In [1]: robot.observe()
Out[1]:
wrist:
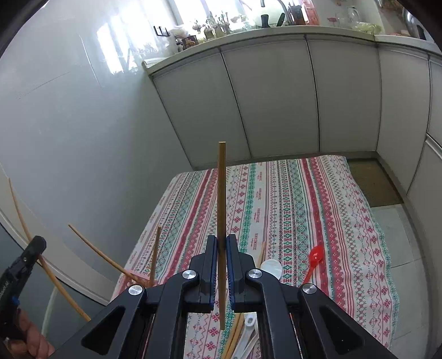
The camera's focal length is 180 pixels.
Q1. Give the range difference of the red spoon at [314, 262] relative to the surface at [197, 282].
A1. 0.190 metres.

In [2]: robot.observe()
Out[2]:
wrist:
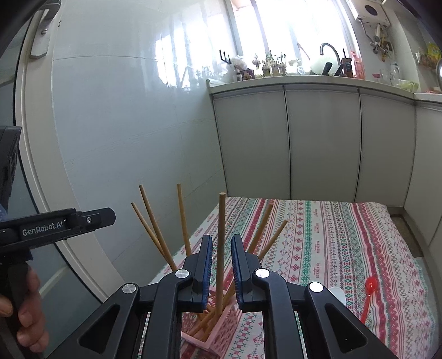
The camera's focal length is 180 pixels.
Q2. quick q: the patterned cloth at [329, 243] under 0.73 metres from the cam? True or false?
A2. True.

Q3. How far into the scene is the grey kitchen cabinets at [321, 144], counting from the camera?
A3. 0.789 metres.

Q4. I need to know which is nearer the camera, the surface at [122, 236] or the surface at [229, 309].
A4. The surface at [229, 309].

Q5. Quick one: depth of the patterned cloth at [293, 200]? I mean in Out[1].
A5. 0.403 metres.

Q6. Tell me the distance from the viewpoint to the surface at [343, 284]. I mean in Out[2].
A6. 0.228 metres.

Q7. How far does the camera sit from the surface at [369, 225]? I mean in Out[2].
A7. 0.344 metres.

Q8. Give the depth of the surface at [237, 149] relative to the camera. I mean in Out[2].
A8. 1.004 metres.

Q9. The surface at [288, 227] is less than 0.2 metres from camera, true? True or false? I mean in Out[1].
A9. False.

